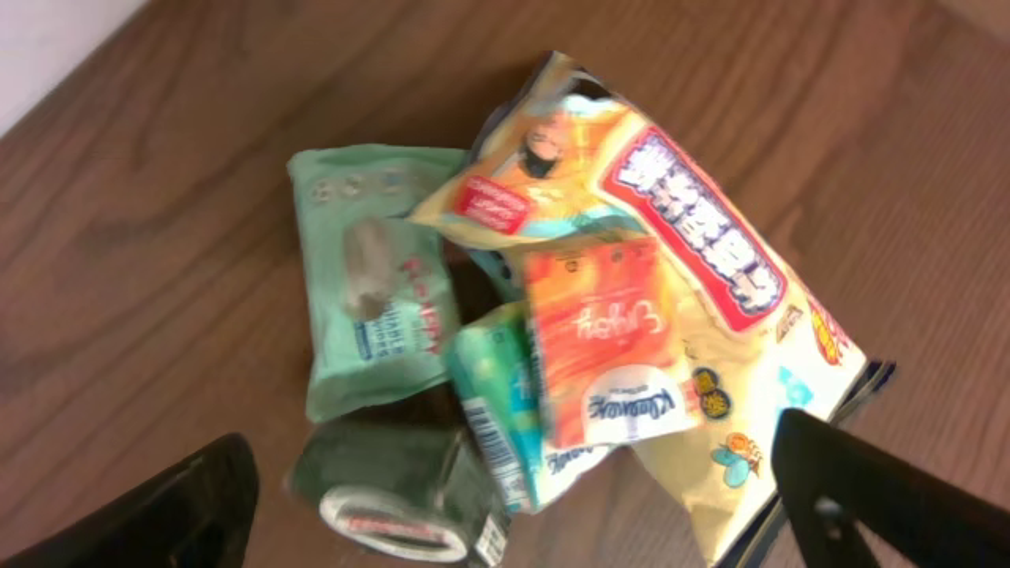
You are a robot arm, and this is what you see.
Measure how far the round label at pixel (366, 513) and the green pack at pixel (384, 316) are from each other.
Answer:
0.072 m.
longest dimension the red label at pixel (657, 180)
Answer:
0.083 m.
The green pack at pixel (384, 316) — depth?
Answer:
0.202 m.
